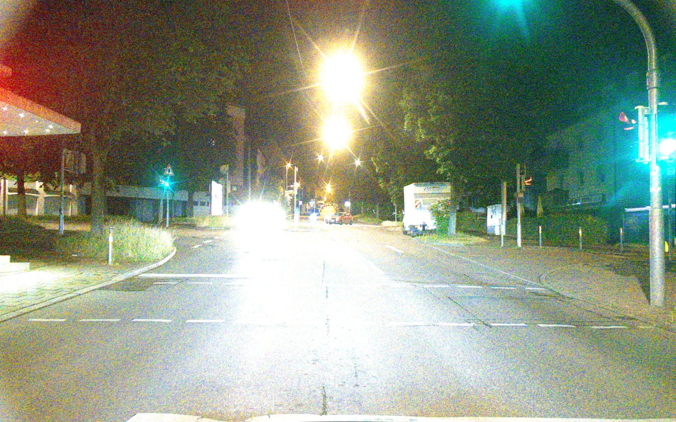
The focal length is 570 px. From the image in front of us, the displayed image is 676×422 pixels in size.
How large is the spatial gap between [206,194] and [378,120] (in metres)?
26.8

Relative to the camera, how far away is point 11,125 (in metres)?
11.5

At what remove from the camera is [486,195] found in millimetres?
54324

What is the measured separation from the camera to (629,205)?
1371 inches

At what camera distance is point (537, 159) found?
157 ft

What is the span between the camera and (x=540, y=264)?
53.1 feet

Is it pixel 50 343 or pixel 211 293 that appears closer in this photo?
pixel 50 343

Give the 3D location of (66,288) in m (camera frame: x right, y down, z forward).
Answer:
(-5.04, 1.41, 10.34)

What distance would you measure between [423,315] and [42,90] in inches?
678

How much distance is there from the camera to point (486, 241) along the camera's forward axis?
2723 cm

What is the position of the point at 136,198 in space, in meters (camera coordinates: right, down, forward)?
(-20.79, -0.92, 57.21)

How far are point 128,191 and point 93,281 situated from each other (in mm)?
47961

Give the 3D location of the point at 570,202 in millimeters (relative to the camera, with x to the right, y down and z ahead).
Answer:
(17371, -385, 43447)

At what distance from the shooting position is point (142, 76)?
672 inches

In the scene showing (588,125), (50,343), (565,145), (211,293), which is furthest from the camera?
(565,145)

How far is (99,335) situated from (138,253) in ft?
28.9

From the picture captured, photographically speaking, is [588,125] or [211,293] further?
[588,125]

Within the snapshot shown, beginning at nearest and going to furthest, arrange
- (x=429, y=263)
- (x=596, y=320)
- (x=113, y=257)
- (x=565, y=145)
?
(x=596, y=320), (x=113, y=257), (x=429, y=263), (x=565, y=145)

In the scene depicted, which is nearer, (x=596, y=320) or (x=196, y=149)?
(x=596, y=320)

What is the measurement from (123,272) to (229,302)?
4.50 m

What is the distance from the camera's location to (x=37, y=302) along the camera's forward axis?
9.01 meters

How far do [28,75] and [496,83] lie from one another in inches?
724

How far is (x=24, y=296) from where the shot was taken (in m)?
9.38
